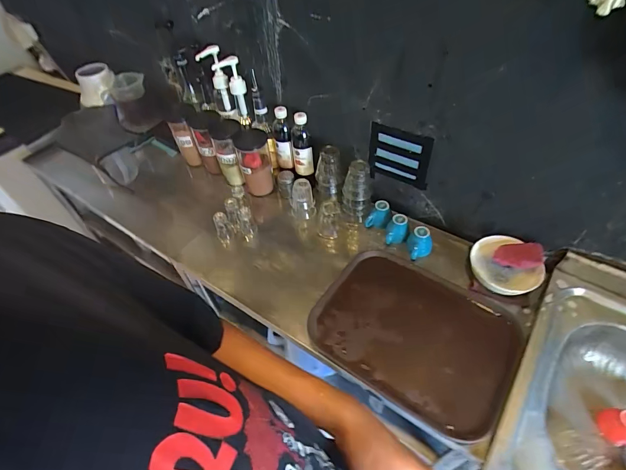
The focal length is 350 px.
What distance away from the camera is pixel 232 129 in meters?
1.026

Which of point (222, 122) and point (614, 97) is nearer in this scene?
point (614, 97)

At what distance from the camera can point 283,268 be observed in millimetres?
936

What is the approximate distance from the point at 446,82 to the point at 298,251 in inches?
21.32

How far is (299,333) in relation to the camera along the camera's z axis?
76.5 centimetres

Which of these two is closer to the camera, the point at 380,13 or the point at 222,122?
the point at 380,13

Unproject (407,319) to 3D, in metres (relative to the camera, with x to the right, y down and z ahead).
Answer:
(0.207, 0.184, 0.769)

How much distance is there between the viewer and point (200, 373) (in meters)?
0.205

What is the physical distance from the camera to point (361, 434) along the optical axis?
33.4cm

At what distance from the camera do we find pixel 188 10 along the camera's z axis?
2.845 feet

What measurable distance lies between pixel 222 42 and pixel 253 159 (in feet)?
0.991

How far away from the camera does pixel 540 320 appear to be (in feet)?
2.411

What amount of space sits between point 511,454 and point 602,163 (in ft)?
1.724

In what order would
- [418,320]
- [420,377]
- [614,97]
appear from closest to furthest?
[614,97] → [420,377] → [418,320]

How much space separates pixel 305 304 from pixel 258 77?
568mm

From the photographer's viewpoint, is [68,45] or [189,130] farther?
[68,45]

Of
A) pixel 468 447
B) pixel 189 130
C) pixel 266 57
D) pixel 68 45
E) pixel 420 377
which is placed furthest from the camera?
pixel 68 45

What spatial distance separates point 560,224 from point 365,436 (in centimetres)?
65.8

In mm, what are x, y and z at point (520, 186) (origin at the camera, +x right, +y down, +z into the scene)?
(440, -102, 746)

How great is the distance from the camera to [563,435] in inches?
27.73

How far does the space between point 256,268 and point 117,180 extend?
50.6cm

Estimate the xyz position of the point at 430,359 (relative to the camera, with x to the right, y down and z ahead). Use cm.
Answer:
(23.3, 24.9, 70.0)

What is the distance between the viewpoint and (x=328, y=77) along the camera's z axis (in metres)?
0.835
